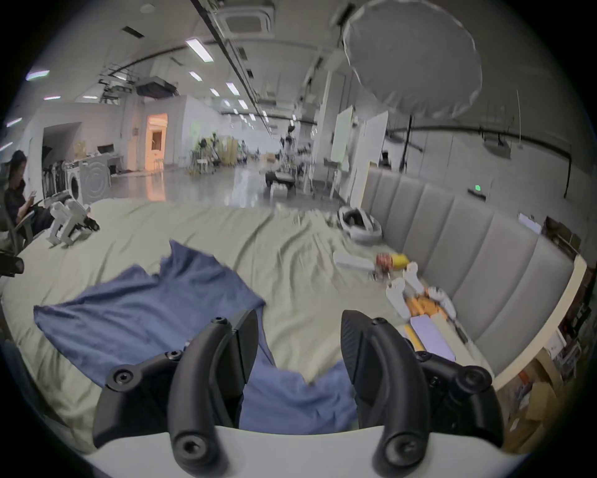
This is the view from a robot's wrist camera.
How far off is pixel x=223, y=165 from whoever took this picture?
6.057 m
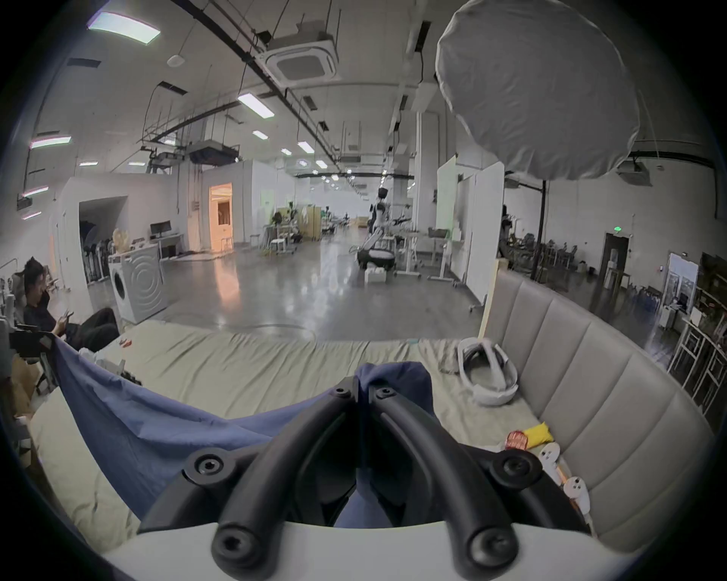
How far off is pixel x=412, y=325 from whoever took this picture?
2.094 m
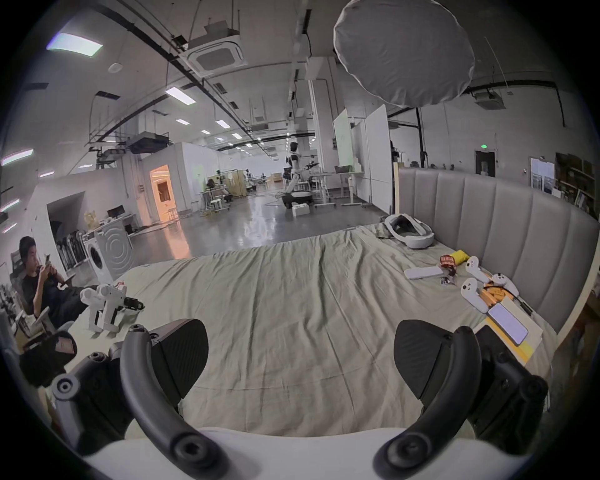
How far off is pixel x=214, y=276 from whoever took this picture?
0.730 m
